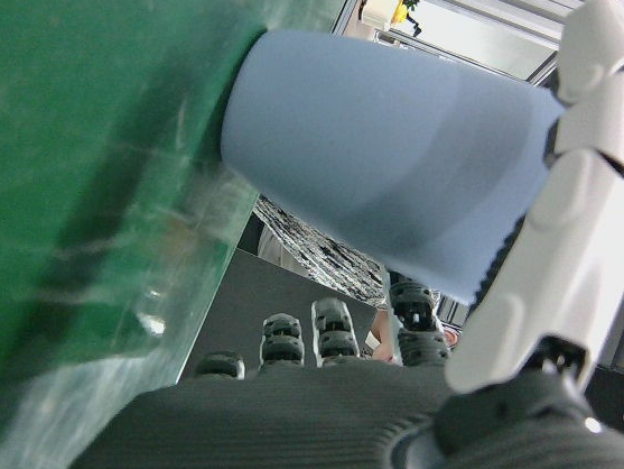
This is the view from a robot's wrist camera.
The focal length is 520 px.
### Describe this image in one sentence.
A tilted close-up from a robot hand's camera shows white and black robotic fingers near a smooth pale blue cylindrical object on a shiny green surface, with a cluttered room behind.

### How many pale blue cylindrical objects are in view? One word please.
One

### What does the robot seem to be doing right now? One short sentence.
It seems to be grasping or reaching around a pale blue cup-like object on a green surface.

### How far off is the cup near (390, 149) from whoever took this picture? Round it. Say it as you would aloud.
Fourteen centimetres

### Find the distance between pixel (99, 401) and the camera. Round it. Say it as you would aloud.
Seventeen centimetres

